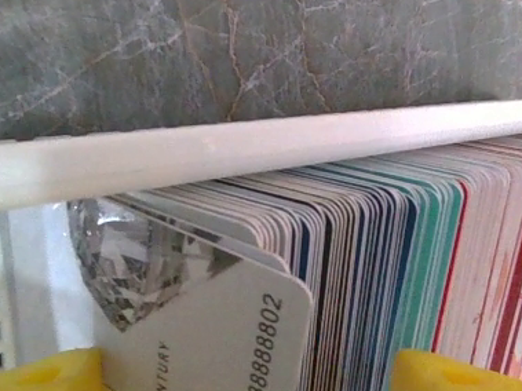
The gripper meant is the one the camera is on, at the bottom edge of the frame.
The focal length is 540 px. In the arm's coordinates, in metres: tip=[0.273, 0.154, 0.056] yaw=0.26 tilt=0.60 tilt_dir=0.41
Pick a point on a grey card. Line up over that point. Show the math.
Grey card: at (205, 386)
Going straight down, the gripper lands at: (252, 375)
Offset right in the image ≈ -0.013 m
Offset up in the image ≈ 0.011 m (as if seen from straight overhead; perspective puts the point's pixel below the landing spot)
Image right, in the arm's axes = (cos(yaw), sin(yaw)) = (cos(0.26), sin(0.26)) = (0.966, 0.257)
Image up, in the arm's axes = (-sin(yaw), cos(yaw)) = (-0.257, 0.966)
Move = offset right * image right + offset up * image up = -0.013 * (0.966, 0.257) + 0.011 * (-0.257, 0.966) = (-0.015, 0.007) m
Target = tip + move = (0.273, 0.154) + (-0.015, 0.007) = (0.258, 0.161) m
Distance to move = sqrt((-0.015)^2 + 0.007^2) = 0.017 m
Lined up before moving (within 0.02 m)? 0.017 < 0.02, so yes
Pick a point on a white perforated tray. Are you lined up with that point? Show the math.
White perforated tray: at (219, 157)
Going straight down, the gripper lands at: (252, 375)
Offset right in the image ≈ -0.005 m
Offset up in the image ≈ 0.041 m
Image right, in the arm's axes = (cos(yaw), sin(yaw)) = (cos(0.26), sin(0.26)) = (0.966, 0.257)
Image up, in the arm's axes = (-sin(yaw), cos(yaw)) = (-0.257, 0.966)
Move = offset right * image right + offset up * image up = -0.005 * (0.966, 0.257) + 0.041 * (-0.257, 0.966) = (-0.015, 0.038) m
Target = tip + move = (0.273, 0.154) + (-0.015, 0.038) = (0.258, 0.192) m
Distance to move = sqrt((-0.015)^2 + 0.038^2) = 0.041 m
Lined up (within 0.02 m)? 0.041 >= 0.02, so no
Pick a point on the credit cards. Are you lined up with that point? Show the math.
Credit cards: at (424, 247)
Going straight down, the gripper lands at: (252, 375)
Offset right in the image ≈ 0.028 m
Offset up in the image ≈ 0.021 m
Image right, in the arm's axes = (cos(yaw), sin(yaw)) = (cos(0.26), sin(0.26)) = (0.966, 0.257)
Image up, in the arm's axes = (-sin(yaw), cos(yaw)) = (-0.257, 0.966)
Move = offset right * image right + offset up * image up = 0.028 * (0.966, 0.257) + 0.021 * (-0.257, 0.966) = (0.022, 0.027) m
Target = tip + move = (0.273, 0.154) + (0.022, 0.027) = (0.295, 0.181) m
Distance to move = sqrt(0.022^2 + 0.027^2) = 0.035 m
Lined up (within 0.02 m)? 0.035 >= 0.02, so no
